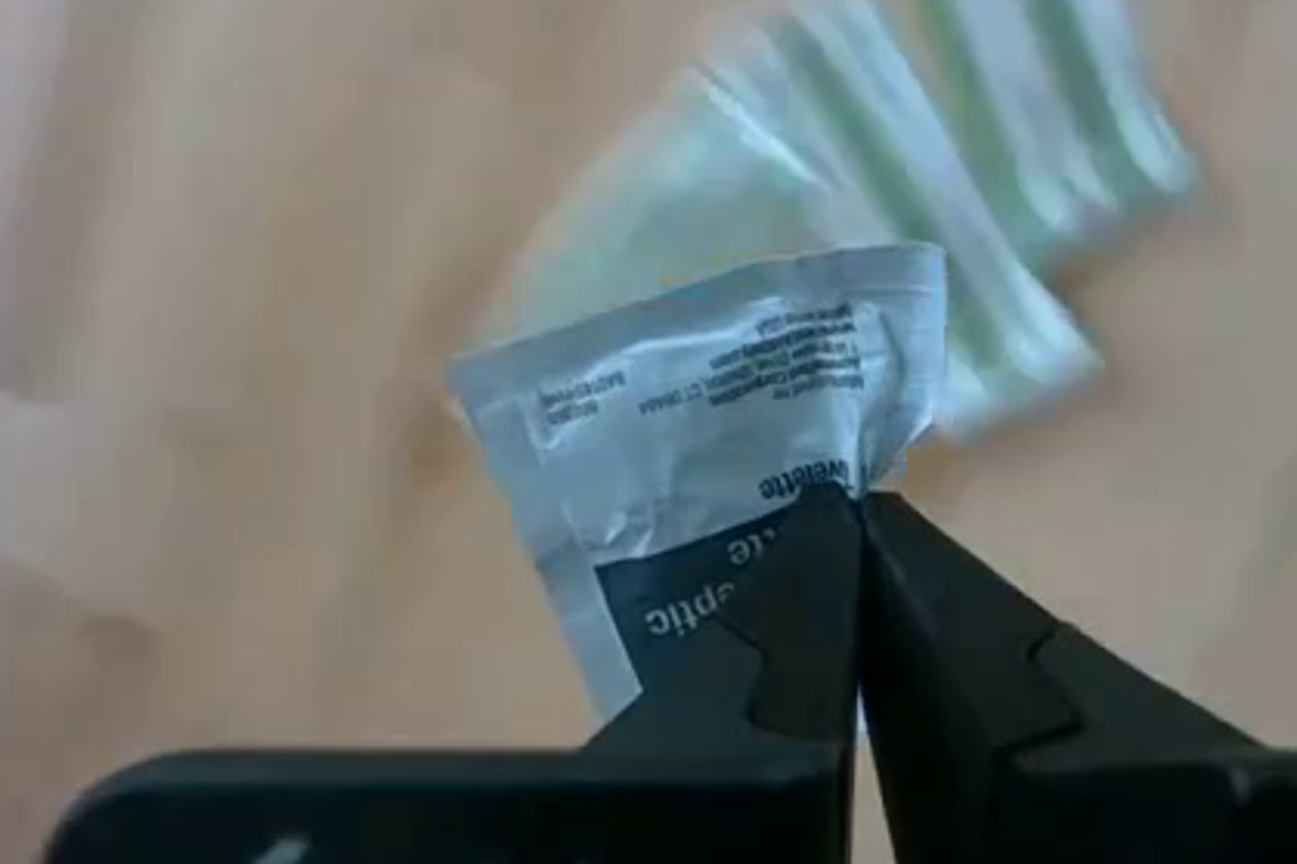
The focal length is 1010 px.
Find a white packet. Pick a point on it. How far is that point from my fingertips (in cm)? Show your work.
Where the fingertips would meet: at (858, 546), depth: about 11.0 cm
White packet: at (735, 391), depth: about 10.3 cm
Ahead = object depth - fingertip depth = 10.3 - 11.0 = -0.7 cm
Right of the fingertips: about -1.3 cm
Down from the fingertips: about -1.7 cm
Total distance = sqrt(ahead^2 + right^2 + down^2) = sqrt((-0.7)^2 + (-1.3)^2 + (-1.7)^2) = 2.3 cm
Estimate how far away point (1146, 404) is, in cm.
19.7
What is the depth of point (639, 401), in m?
0.10
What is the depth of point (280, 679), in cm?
23.1
